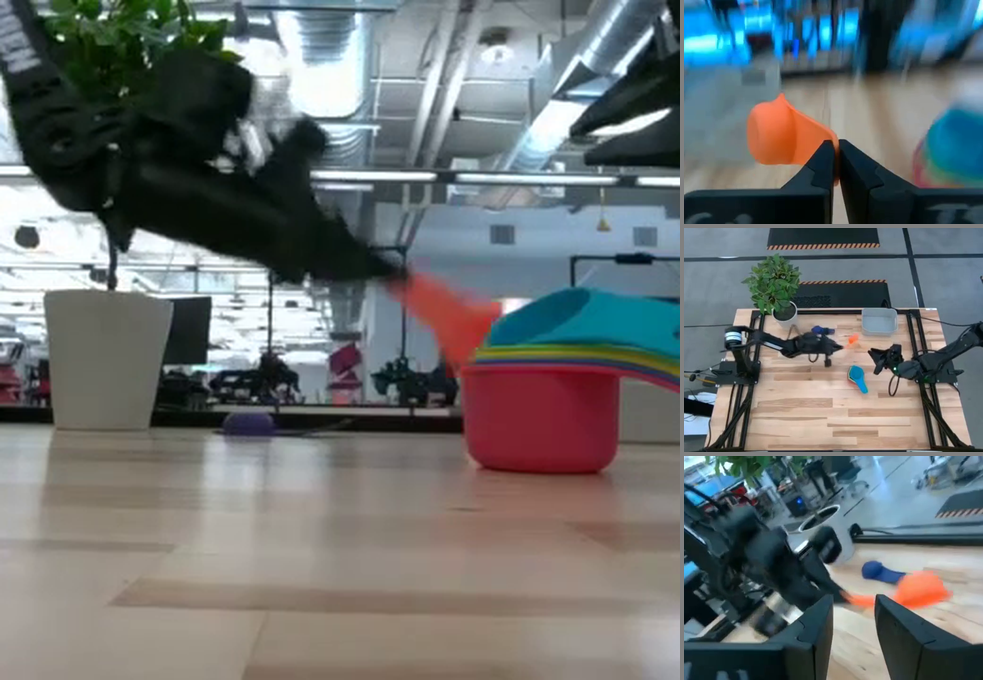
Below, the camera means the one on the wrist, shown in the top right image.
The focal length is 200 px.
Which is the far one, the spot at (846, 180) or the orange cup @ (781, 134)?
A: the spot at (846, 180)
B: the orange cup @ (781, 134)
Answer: B
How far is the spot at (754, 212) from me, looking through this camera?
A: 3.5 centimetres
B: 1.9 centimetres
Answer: A
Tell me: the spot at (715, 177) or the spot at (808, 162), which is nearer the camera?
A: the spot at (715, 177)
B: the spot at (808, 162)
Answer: B
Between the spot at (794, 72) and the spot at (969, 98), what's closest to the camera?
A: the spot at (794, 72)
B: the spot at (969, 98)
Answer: B
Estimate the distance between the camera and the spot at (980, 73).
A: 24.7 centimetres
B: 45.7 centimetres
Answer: B
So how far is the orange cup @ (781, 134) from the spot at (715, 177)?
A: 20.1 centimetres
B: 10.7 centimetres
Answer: A
